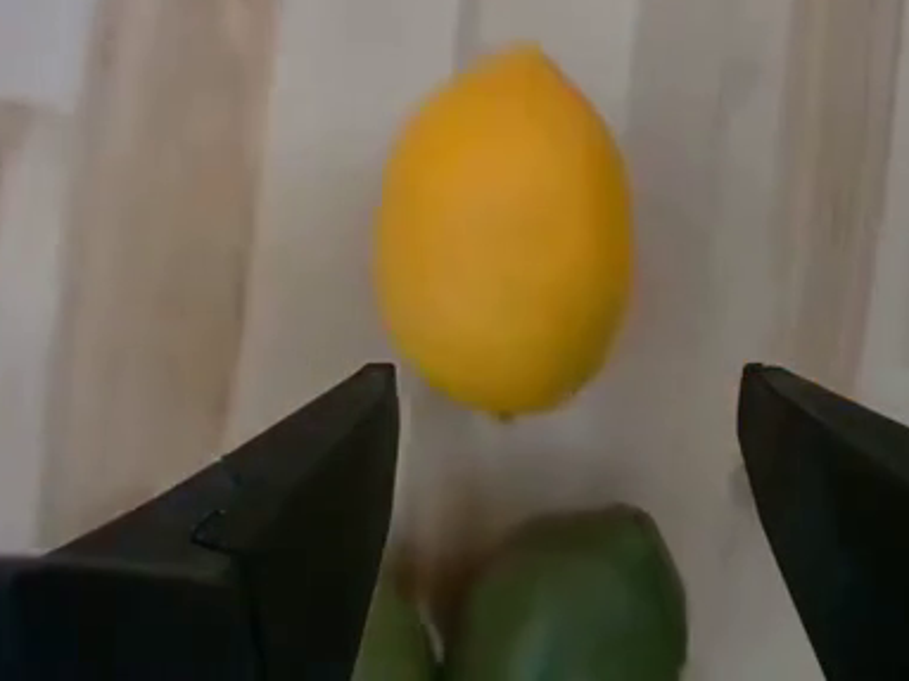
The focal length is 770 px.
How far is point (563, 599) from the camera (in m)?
0.16
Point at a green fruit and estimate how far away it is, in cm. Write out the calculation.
Position in the image: (566, 587)
Endpoints: (466, 593), (682, 593)
Size in the image = 682 − 466 = 216 px
True size ≈ 4.8 cm
Depth = focal length × true size / size in the image = 770 × 4.8 / 216 = 17.1 cm
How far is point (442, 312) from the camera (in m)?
0.15
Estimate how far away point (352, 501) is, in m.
0.08
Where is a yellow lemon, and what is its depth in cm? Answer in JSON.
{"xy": [506, 233], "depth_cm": 14.4}
